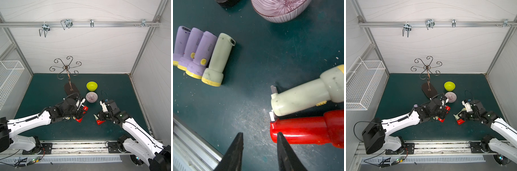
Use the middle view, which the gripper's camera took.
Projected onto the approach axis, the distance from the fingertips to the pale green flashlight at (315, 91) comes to 6 cm.
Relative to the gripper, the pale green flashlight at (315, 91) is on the right.
